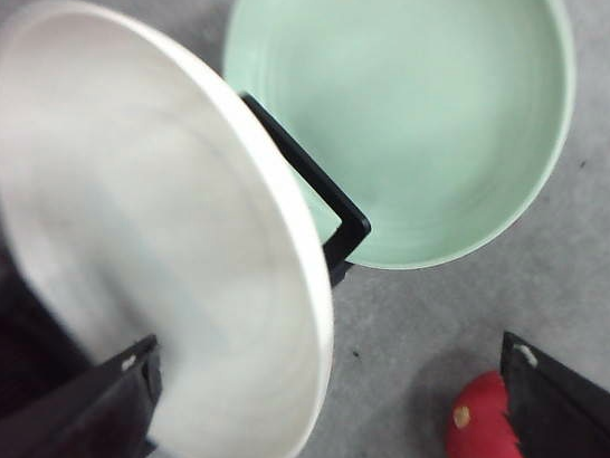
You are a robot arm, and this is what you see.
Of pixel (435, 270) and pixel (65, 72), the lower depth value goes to pixel (65, 72).
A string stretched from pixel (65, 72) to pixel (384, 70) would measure 0.170 m.
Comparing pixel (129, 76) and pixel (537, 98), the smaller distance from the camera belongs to pixel (129, 76).
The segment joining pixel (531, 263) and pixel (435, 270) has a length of 0.077 m.
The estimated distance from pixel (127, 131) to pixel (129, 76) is 0.031 m.
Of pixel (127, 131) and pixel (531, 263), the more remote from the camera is pixel (531, 263).
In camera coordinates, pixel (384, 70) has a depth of 0.300 m.
